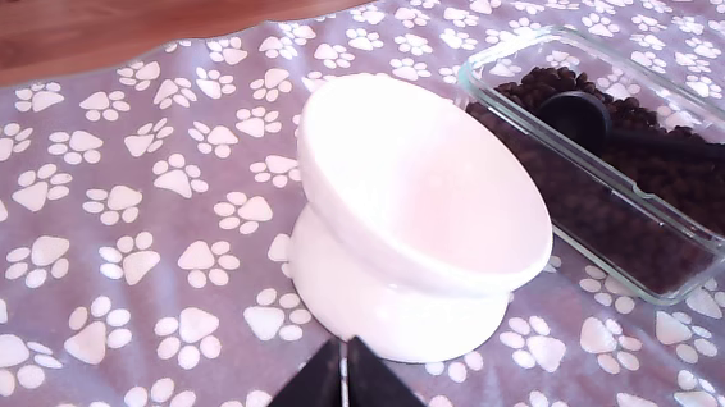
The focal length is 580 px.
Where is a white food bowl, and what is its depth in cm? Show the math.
Location: (424, 223)
Edge pixels: (321, 320), (474, 120)
Apparent size = √((474 − 321)² + (320 − 120)²) = 252 px
Real size ≈ 13.6 cm
Distance = focal length × real size ÷ apparent size = 580 × 13.6 ÷ 252 = 31.3 cm
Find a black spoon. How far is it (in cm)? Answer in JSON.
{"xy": [575, 114], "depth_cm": 34.6}
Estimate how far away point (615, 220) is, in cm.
30.8
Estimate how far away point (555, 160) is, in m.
0.318
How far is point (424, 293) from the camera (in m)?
0.243
